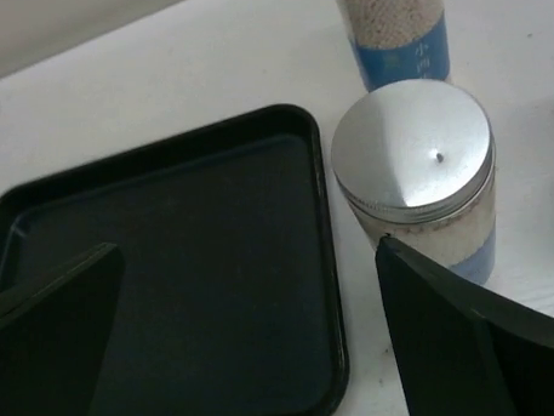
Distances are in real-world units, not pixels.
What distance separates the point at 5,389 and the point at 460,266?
182 millimetres

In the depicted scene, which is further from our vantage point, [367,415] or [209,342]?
[209,342]

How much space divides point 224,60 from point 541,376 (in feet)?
1.484

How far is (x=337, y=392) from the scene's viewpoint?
27.7cm

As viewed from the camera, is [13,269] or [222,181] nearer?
[222,181]

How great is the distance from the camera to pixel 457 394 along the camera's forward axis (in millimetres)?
91

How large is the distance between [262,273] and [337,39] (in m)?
0.226

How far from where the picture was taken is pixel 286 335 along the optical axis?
31.5cm

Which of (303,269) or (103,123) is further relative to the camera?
(103,123)

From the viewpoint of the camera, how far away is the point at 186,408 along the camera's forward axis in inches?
12.48

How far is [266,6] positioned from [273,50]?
69 millimetres

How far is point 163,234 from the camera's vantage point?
1.295 ft

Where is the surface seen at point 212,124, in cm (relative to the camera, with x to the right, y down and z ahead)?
(-5.5, -7.1, 40.1)

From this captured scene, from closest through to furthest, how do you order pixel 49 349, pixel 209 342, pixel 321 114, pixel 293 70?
pixel 49 349
pixel 209 342
pixel 321 114
pixel 293 70

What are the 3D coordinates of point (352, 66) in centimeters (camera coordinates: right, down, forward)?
(6.4, -12.2, 40.6)

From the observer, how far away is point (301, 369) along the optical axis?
30.2cm

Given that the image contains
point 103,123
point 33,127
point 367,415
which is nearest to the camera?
point 367,415

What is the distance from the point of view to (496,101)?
34.0cm

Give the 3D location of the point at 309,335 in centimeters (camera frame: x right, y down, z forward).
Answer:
(2.1, 8.2, 31.0)

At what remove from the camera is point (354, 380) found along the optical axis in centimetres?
28.8

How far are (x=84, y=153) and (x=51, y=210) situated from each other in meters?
0.067

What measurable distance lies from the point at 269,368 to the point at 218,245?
0.103m

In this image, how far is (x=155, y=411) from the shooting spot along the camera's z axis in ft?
1.061
